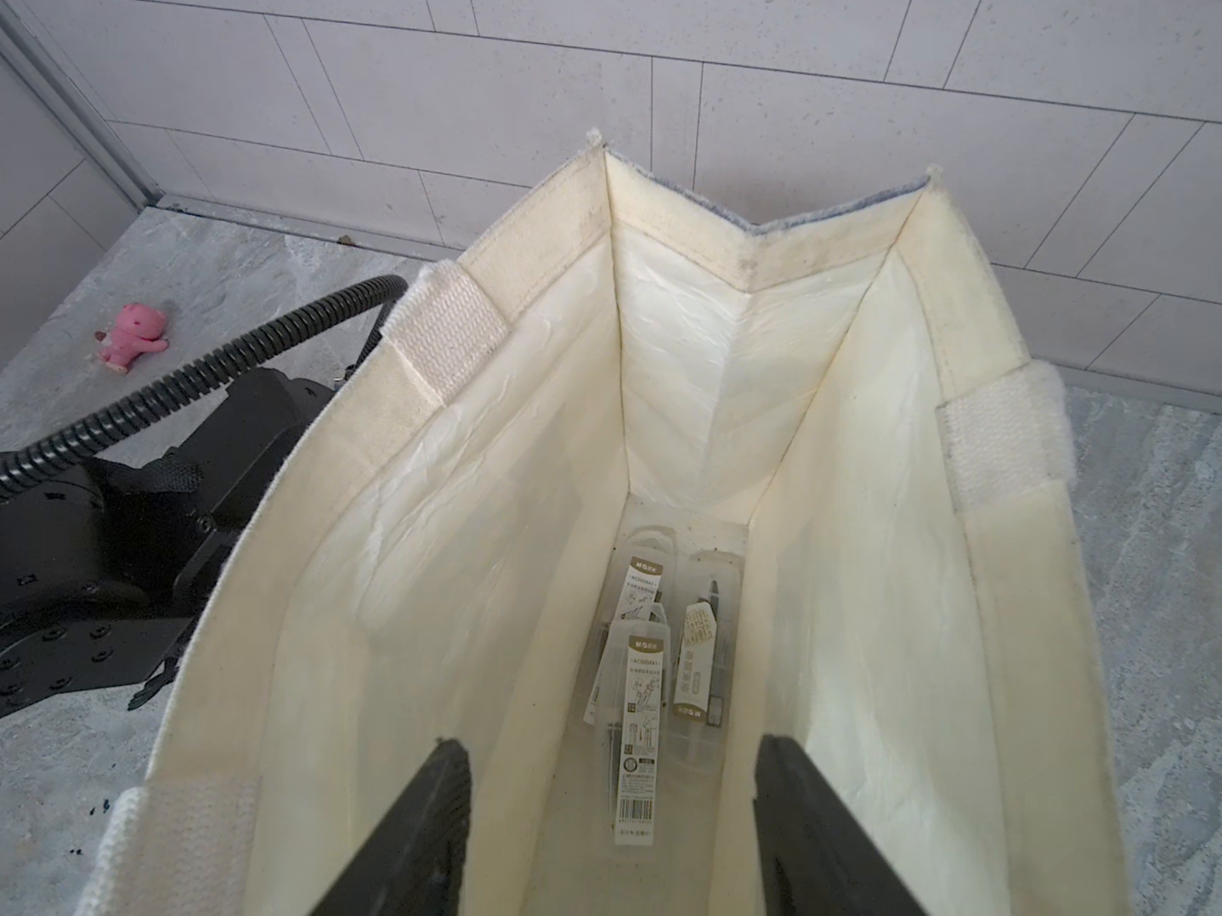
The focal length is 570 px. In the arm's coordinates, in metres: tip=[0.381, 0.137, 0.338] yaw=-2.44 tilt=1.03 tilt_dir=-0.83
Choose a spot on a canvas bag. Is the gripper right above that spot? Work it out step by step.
Canvas bag: pixel (789, 376)
Spot straight below the gripper: (648, 807)
Offset right in the picture ≈ 0.079 m
Offset up in the picture ≈ 0.171 m
Picture right, in the arm's axes = (cos(yaw), sin(yaw)) = (cos(-2.44), sin(-2.44)) = (-0.764, -0.645)
Picture up, in the arm's axes = (-sin(yaw), cos(yaw)) = (0.645, -0.764)
Move = offset right × picture right + offset up × picture up = 0.079 × (-0.764, -0.645) + 0.171 × (0.645, -0.764) = (0.050, -0.182) m
Goal = tip + move = (0.381, 0.137) + (0.050, -0.182) = (0.431, -0.045) m
Length of the move = √(0.050² + (-0.182)²) = 0.189 m
Lined up (within 0.02 m)? 0.189 ≥ 0.02, so no
